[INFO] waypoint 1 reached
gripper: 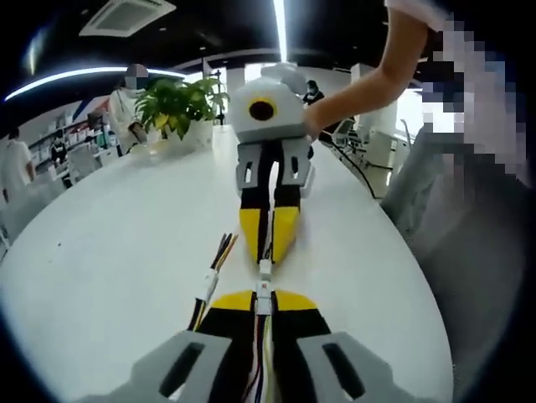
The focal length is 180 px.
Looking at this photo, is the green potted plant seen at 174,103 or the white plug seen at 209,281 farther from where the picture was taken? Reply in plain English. The green potted plant sits farther back.
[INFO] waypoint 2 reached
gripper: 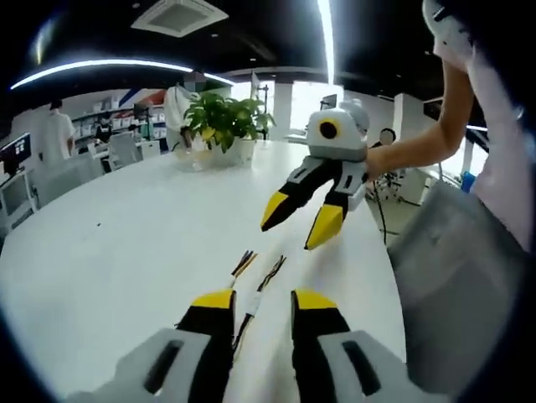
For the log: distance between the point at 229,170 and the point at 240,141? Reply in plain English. Somewhere around 122 millimeters.
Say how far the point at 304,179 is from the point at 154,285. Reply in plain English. They're about 238 millimeters apart.
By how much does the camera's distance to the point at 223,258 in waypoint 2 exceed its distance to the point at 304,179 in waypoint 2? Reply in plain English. by 44 millimeters
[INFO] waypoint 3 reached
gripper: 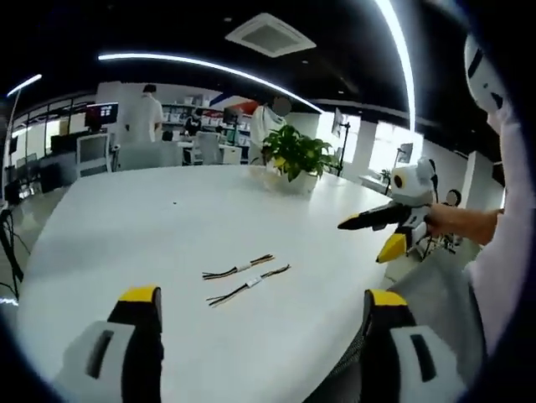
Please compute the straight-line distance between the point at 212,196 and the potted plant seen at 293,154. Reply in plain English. I get 407 millimeters.
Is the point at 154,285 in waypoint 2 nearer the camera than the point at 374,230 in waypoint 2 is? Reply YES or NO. YES
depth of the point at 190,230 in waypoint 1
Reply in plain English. About 221 millimeters.
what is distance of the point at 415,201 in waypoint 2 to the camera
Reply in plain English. Its depth is about 2690 millimeters.
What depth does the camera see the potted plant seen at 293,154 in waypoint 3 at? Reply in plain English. Roughly 781 millimeters from the viewpoint.
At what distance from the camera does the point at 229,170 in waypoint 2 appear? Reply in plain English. It's 683 millimeters away.
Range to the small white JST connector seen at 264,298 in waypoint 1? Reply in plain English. Roughly 107 millimeters.
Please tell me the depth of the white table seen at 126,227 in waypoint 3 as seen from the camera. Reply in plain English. Depth: 345 millimeters.
